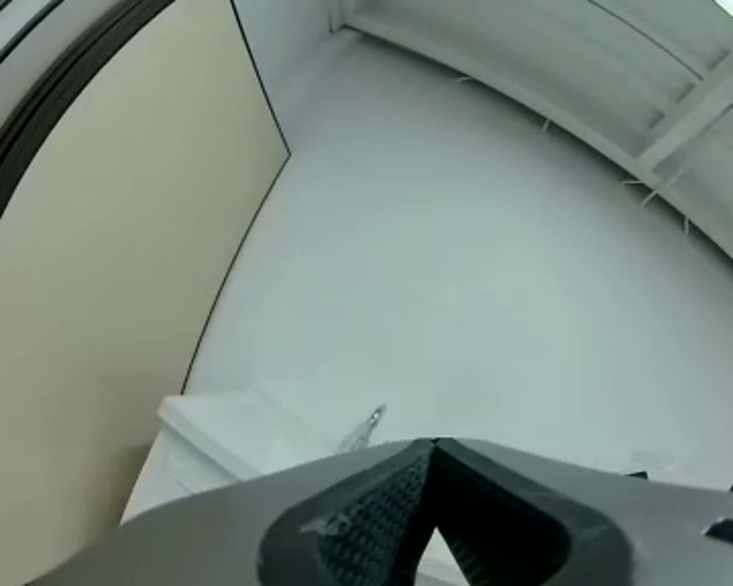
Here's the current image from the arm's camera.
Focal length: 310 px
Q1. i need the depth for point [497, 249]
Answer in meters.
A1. I'd estimate 1.33 m.

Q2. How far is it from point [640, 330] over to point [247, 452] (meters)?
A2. About 1.78 m apart.

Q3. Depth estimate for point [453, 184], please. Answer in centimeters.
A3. About 143 cm.

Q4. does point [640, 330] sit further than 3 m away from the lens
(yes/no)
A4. no

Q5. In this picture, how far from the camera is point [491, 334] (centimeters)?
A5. 124 cm from the camera.

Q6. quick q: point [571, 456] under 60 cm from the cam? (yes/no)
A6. no

